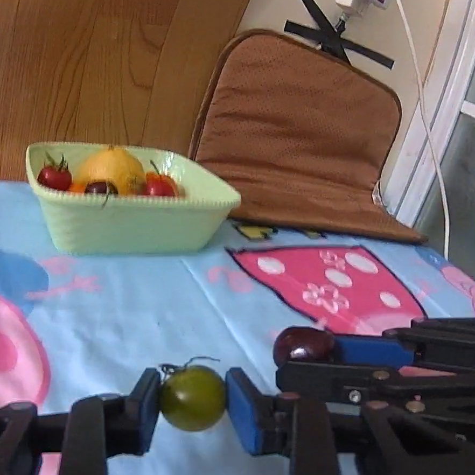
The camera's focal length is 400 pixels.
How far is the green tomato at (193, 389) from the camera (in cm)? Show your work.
True span ≈ 2.6 cm
Edges: (193, 364), (193, 432)
Span in the image = 432 - 364 = 68 px
Distance from the camera = focal length × true span / span in the image = 400 × 2.6 / 68 = 15.3 cm
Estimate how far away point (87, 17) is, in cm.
35.7
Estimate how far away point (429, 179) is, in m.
0.631
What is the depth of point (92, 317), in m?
0.238
